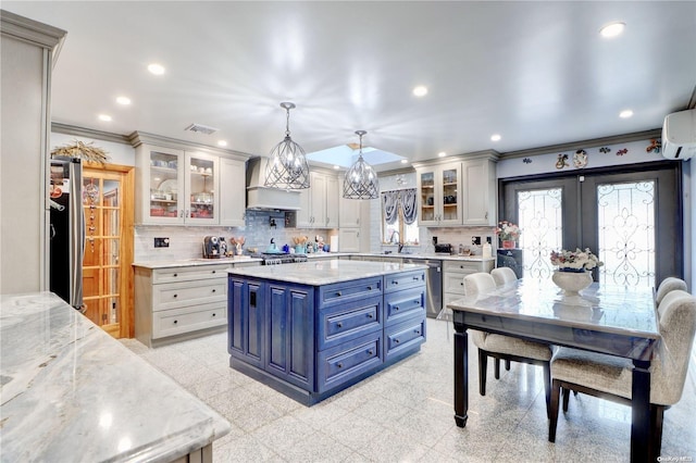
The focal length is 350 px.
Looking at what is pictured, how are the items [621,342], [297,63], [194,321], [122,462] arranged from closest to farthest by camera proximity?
[122,462] → [621,342] → [297,63] → [194,321]

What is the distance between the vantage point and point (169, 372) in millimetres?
3209

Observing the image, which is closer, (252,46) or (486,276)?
(252,46)

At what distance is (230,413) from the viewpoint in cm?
245

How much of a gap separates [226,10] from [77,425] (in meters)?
2.01

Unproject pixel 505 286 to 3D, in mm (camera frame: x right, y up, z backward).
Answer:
(1353, -473, -3020)

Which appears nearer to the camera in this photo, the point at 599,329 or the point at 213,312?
the point at 599,329

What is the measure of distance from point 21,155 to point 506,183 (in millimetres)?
5294

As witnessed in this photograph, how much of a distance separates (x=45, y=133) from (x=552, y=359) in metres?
3.24

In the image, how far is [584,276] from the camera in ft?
8.15

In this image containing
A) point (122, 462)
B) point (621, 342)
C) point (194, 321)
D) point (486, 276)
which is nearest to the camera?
point (122, 462)

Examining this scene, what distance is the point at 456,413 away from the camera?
88.3 inches

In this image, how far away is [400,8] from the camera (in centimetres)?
189

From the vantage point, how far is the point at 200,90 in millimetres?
2904

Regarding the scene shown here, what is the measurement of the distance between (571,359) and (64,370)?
2.38 metres

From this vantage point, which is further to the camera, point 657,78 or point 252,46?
point 657,78

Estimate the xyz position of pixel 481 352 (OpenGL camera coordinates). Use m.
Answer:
(0.99, -0.90, -2.61)

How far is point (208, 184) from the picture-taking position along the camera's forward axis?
471 cm

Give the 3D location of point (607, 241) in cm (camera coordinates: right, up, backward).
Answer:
(325, -13, -439)

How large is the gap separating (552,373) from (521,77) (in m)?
2.11

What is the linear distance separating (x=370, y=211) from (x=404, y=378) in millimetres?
4048

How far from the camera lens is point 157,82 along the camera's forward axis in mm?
2740

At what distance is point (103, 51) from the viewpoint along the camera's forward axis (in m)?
2.28
